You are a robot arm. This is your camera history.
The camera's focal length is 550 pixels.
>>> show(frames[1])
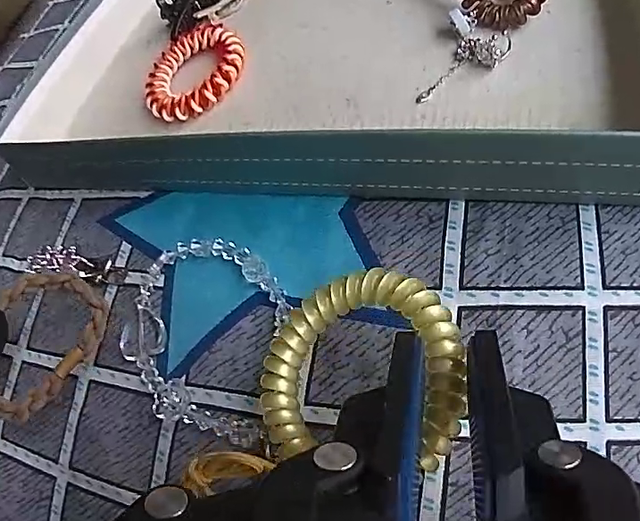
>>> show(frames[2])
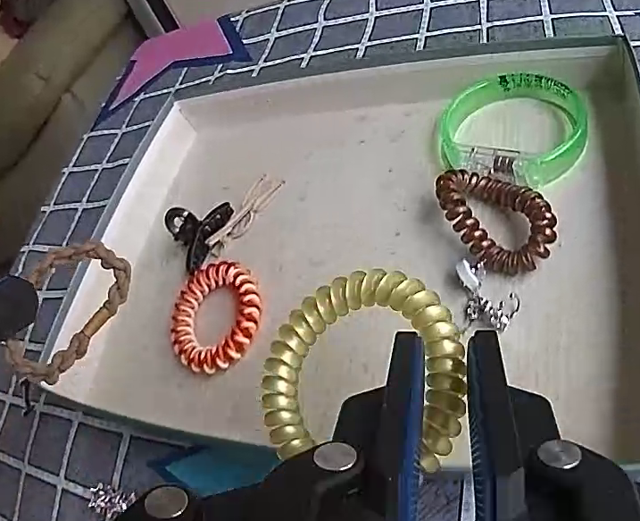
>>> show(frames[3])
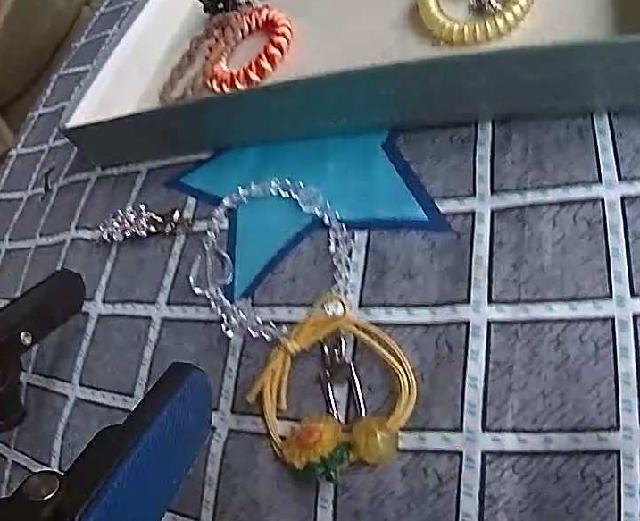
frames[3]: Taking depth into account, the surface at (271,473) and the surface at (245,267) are 0.079 m apart.
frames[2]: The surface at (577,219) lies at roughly 0.223 m from the camera.
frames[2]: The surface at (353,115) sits 0.318 m from the camera.
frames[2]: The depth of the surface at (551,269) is 0.216 m.
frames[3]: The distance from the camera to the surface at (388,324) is 0.173 m.
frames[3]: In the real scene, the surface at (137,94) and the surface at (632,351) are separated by 0.299 m, point to point.
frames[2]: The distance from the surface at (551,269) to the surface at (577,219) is 0.028 m.
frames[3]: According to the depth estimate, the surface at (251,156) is 0.240 m from the camera.
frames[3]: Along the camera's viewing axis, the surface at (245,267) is 0.210 m out.
